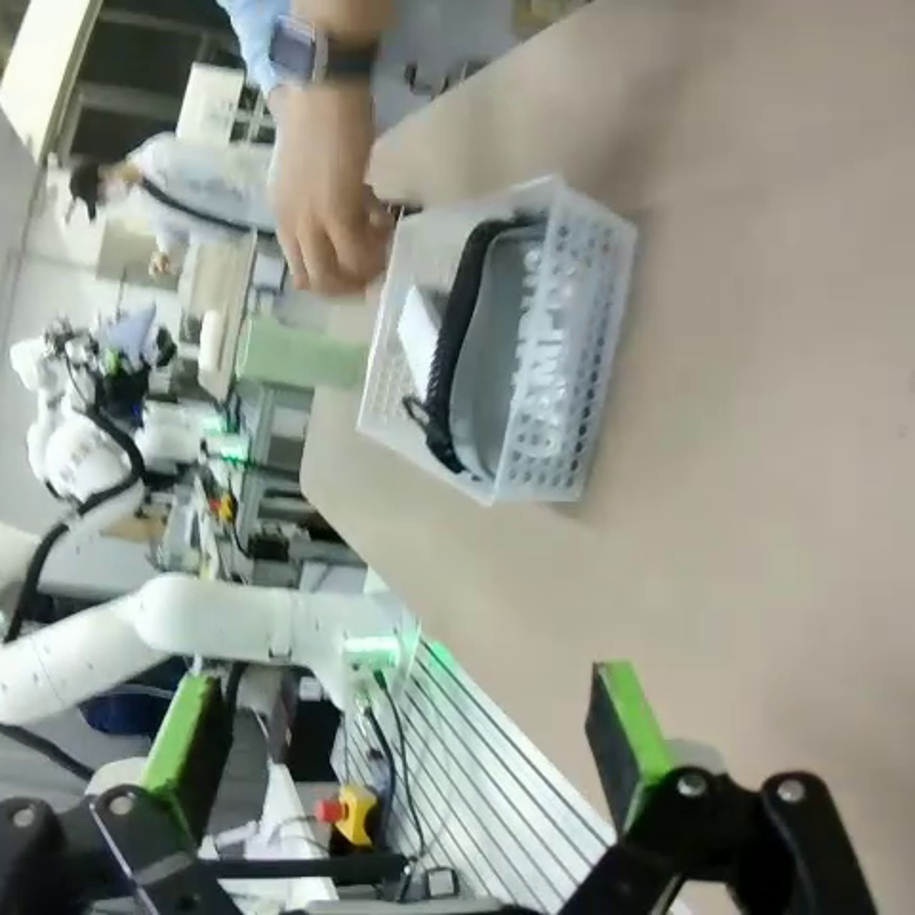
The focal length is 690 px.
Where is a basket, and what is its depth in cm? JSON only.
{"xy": [572, 344], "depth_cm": 42.0}
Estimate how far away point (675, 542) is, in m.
0.363
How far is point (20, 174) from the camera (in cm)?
403.7
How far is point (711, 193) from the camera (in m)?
0.356
